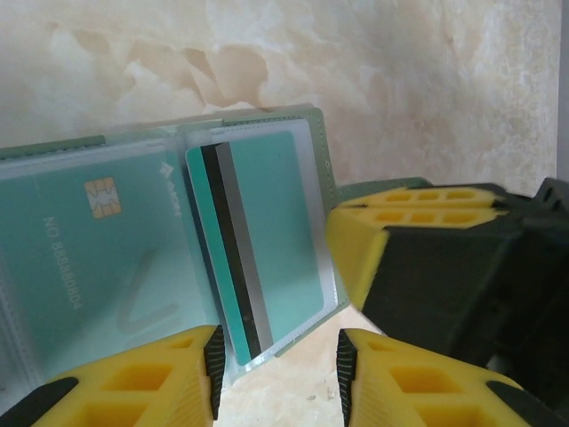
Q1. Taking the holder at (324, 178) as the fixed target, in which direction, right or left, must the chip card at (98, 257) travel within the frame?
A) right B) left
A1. A) right

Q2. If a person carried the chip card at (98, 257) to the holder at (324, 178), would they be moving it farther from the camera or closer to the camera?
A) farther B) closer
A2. A) farther

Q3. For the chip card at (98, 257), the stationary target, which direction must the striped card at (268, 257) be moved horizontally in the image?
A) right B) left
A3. B) left

